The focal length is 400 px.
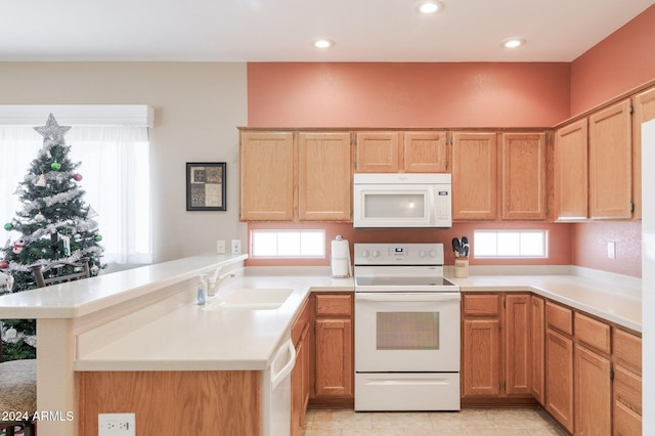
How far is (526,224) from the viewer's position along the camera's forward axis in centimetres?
348

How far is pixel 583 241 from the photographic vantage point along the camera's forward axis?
3279mm

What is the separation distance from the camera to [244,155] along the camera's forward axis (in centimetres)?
315

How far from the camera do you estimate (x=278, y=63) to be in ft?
11.4

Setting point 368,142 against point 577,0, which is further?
point 368,142

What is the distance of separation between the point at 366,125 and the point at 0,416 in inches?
115

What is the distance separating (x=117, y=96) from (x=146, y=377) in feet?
9.60

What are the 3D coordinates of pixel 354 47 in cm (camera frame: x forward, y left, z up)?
(317, -21, 134)

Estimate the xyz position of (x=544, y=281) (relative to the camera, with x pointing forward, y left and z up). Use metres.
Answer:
(3.03, -1.63, -0.48)

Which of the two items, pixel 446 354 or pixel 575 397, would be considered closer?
pixel 575 397

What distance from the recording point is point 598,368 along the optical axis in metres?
2.09

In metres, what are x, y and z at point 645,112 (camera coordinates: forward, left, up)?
(2.09, -1.65, 0.55)

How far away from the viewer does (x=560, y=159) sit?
304 centimetres

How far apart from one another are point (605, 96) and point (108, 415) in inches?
140

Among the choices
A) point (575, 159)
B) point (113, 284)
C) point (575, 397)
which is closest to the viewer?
point (113, 284)

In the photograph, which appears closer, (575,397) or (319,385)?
(575,397)

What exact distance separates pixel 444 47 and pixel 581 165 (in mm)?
1344

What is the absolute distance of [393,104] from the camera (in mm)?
3473

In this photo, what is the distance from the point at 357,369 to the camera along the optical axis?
2.84 m

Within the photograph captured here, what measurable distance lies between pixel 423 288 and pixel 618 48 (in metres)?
2.17

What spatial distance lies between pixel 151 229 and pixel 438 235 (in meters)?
2.45

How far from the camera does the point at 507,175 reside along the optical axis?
10.3 ft

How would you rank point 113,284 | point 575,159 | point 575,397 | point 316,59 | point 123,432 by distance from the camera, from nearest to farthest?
point 123,432, point 113,284, point 575,397, point 575,159, point 316,59
